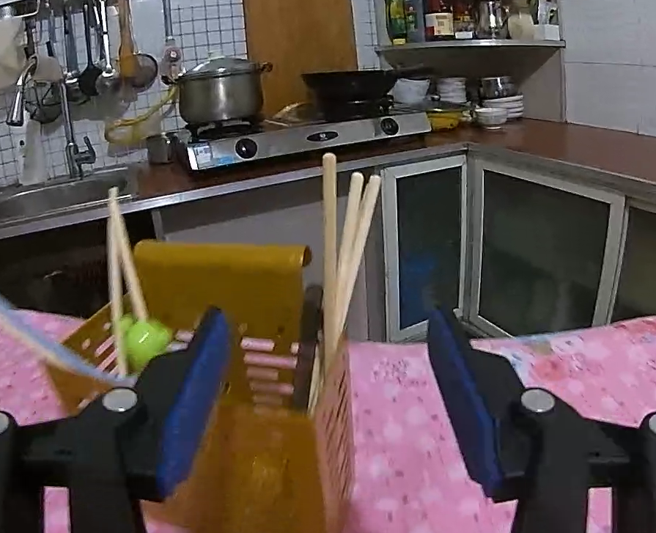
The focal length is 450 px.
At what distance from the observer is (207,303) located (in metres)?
0.253

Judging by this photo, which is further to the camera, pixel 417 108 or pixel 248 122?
pixel 417 108

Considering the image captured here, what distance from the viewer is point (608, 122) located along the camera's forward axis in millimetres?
1346

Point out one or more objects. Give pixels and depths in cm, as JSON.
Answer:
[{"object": "L-shaped kitchen counter", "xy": [654, 160], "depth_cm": 91.4}, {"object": "orange utensil holder", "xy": [265, 454], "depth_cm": 18.8}, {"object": "blue-white utensil", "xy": [9, 317], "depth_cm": 18.9}, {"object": "gas stove", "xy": [303, 138], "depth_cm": 114.6}]

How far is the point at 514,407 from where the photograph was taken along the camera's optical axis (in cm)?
8.0

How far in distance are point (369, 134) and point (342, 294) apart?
1.071m

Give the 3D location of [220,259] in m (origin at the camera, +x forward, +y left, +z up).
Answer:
(0.242, 0.058, 0.003)

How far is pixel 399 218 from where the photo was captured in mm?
1285

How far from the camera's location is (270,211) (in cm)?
117.0

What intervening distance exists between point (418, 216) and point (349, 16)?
863mm

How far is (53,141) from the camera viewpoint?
4.203 ft

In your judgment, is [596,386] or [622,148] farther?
[622,148]

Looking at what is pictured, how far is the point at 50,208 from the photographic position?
0.982 m

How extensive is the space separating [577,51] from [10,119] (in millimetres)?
1896

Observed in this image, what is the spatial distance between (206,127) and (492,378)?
124.7 cm

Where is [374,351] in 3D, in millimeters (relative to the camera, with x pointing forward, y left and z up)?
(412, -43, -79)

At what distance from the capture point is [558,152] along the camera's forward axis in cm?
106.5

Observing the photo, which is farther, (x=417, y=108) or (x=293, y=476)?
(x=417, y=108)
